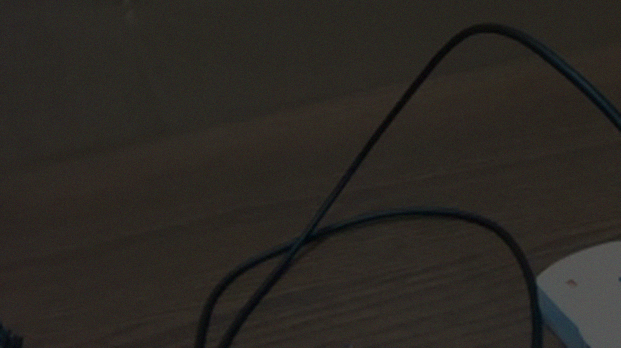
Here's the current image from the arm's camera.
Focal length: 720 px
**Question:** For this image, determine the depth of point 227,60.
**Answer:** 63.2 centimetres

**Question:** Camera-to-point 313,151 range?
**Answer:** 56.3 centimetres

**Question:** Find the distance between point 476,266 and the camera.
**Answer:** 39.8 centimetres

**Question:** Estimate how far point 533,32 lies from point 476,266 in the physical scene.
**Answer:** 29.6 centimetres

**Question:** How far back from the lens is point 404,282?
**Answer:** 40.3 centimetres

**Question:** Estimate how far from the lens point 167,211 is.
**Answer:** 54.0 centimetres

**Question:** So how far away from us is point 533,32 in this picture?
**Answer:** 61.2 centimetres

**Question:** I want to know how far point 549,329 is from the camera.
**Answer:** 34.7 centimetres

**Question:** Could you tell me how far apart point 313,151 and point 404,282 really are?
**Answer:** 18.4 centimetres

